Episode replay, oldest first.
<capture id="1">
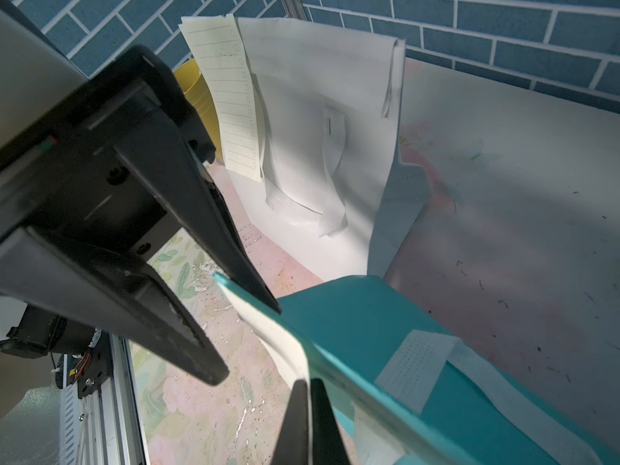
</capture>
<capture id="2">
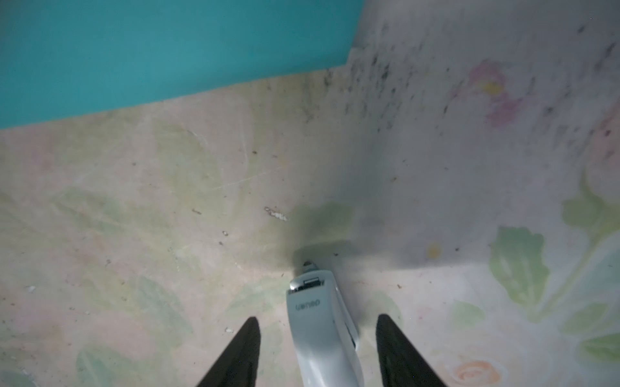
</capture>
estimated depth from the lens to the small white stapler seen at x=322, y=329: 89 millimeters
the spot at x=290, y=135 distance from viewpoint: 95 millimeters
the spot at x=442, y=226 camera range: 106 millimeters
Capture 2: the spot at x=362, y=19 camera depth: 81 millimeters
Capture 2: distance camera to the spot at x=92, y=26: 83 millimeters
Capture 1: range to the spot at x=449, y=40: 444 millimeters
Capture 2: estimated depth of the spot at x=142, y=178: 102 millimeters
